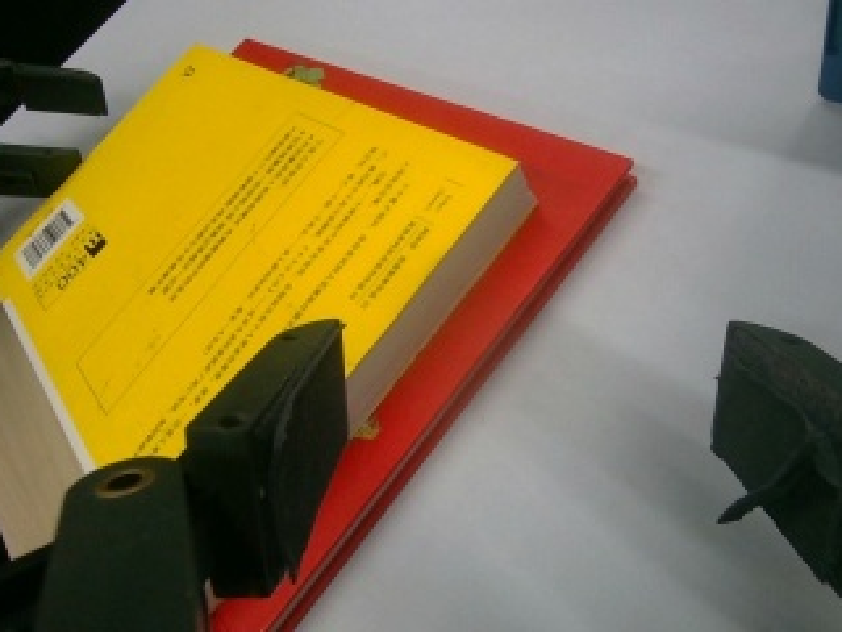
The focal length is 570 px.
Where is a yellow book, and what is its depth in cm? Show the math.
Pixel: (267, 209)
Opposite edges: (77, 448), (386, 115)
Span in pixels = √((386 - 77)² + (448 - 115)²) = 454 px
Physical span ≈ 14.3 cm
Depth = focal length · physical span / span in pixels = 570 · 14.3 / 454 = 18.0 cm
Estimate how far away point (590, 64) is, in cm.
20.5
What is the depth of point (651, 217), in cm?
16.5
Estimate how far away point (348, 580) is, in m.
0.153
